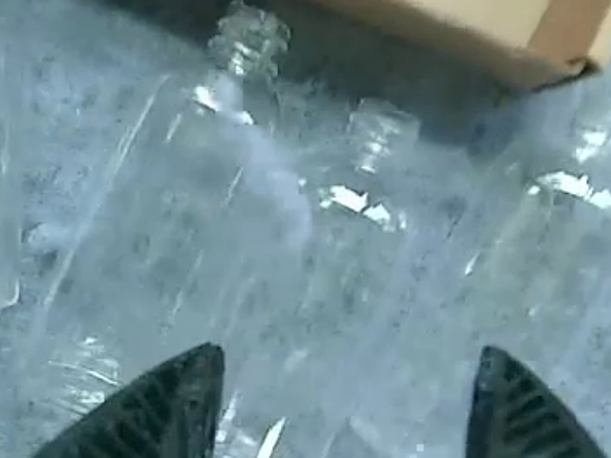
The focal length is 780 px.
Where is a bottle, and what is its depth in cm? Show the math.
Position in the image: (535, 255)
Edge pixels: (452, 247), (584, 327)
Size in pixels = sqrt((584 - 452)^2 + (327 - 247)^2) = 154 px
True size ≈ 4.4 cm
Distance = focal length * true size / size in pixels = 780 * 4.4 / 154 = 22.3 cm
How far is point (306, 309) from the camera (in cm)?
22.2
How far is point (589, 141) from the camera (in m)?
0.227
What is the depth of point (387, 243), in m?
0.223
